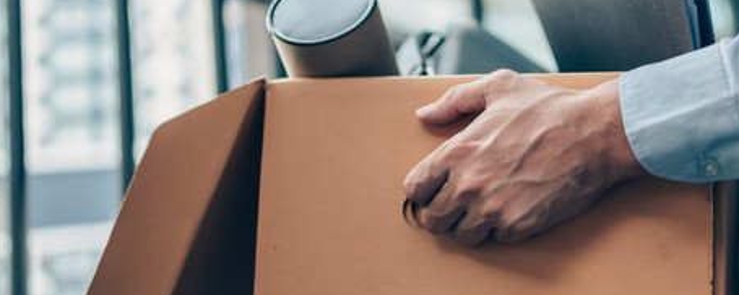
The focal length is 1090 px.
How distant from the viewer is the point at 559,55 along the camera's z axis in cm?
114

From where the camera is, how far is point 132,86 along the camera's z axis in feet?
4.97

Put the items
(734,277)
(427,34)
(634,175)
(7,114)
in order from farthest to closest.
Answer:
(7,114), (427,34), (734,277), (634,175)

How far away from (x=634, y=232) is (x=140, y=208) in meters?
0.38

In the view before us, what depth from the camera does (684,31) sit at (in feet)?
2.49

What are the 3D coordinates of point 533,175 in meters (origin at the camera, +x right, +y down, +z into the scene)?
(0.12, 0.02, 0.76)

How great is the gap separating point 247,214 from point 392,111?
0.58 ft

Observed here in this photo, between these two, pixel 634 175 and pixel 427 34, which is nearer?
pixel 634 175

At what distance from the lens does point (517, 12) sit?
2467mm

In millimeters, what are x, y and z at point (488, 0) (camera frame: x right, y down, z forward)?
(279, -346, 2553)

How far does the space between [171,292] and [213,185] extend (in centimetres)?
9

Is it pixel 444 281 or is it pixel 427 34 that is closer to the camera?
pixel 444 281

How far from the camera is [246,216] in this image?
914 millimetres

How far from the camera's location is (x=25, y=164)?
4.78 feet

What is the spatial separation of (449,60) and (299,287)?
42cm

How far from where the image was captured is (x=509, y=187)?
76cm

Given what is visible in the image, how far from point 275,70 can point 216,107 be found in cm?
123

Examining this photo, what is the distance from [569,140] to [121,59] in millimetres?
907

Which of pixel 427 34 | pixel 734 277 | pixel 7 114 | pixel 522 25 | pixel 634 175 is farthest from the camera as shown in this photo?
pixel 522 25

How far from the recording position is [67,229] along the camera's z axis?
14389 mm

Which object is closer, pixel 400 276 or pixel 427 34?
pixel 400 276

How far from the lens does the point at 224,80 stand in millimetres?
1618

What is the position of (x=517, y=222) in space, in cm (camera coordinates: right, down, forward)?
(10, 5, 75)
